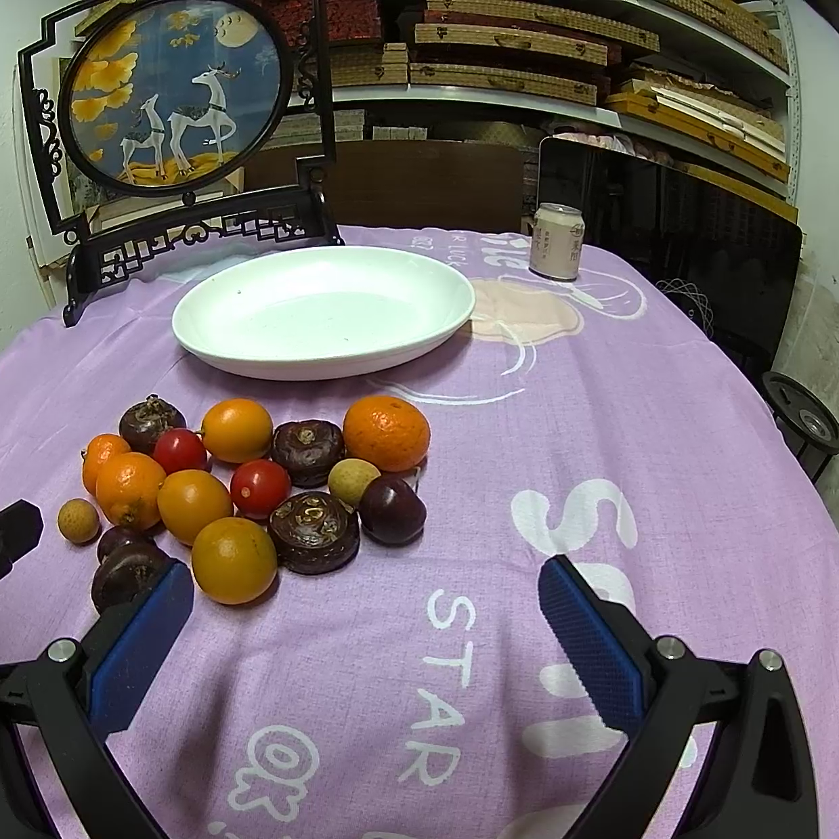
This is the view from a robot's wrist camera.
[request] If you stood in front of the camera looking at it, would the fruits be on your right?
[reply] yes
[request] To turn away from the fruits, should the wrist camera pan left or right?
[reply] right
